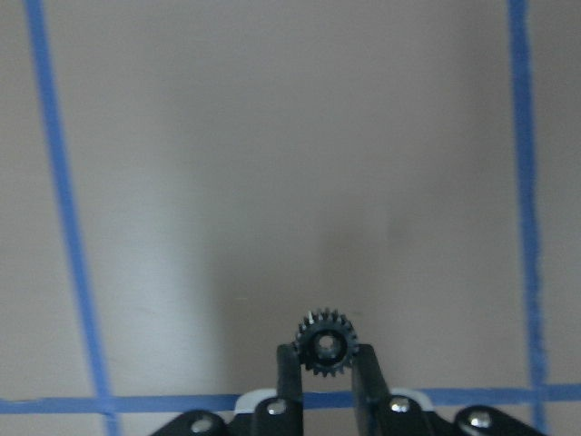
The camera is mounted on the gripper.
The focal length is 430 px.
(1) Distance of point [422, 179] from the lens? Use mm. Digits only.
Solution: 225
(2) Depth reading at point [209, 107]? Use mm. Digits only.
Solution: 238
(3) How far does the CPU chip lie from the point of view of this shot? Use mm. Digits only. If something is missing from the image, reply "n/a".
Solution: n/a
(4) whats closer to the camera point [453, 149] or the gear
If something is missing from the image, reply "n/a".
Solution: gear
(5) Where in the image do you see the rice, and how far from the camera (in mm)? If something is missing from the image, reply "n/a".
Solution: n/a
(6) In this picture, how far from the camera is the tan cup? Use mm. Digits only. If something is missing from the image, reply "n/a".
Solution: n/a
